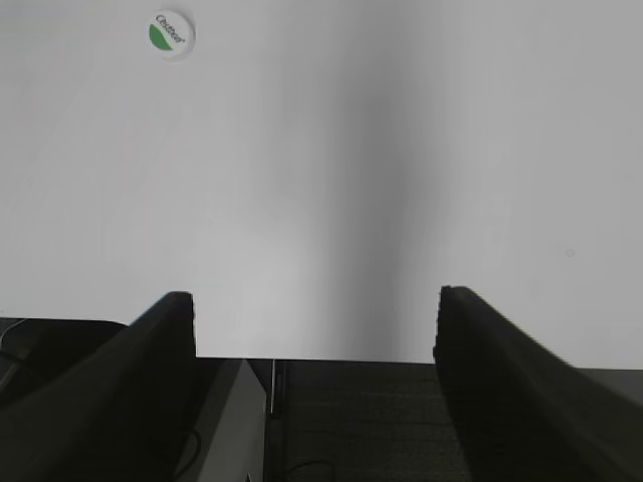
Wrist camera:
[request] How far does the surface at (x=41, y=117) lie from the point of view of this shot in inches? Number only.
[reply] 12.9
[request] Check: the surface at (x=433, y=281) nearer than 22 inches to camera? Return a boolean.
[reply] true
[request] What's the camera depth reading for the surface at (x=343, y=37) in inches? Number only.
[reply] 12.9
